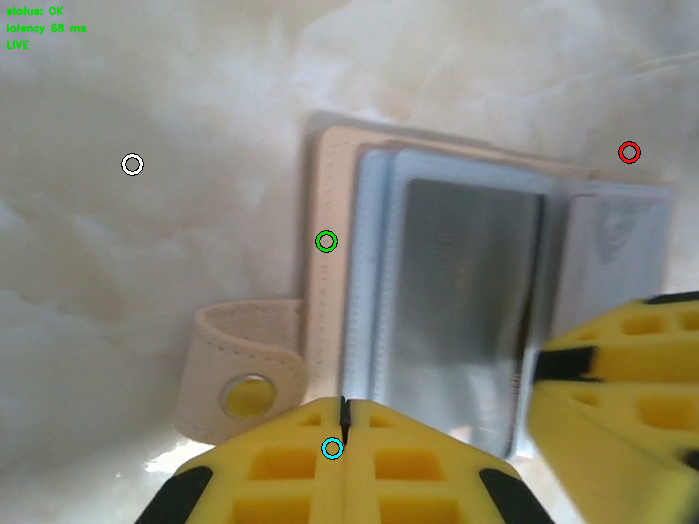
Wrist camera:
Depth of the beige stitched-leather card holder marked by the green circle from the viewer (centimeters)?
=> I'd estimate 10.4 cm.
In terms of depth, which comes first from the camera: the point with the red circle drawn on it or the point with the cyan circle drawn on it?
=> Closer: the point with the cyan circle drawn on it
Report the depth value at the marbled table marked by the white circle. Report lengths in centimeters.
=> About 8.4 cm.
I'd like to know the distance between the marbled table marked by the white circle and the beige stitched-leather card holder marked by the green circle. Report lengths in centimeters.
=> Around 4.5 cm, point to point.
